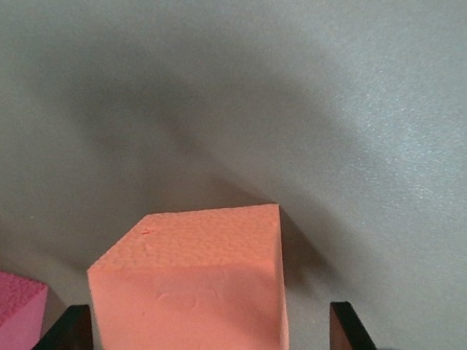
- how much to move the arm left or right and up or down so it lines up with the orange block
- Left 0.4 cm, up 2.7 cm
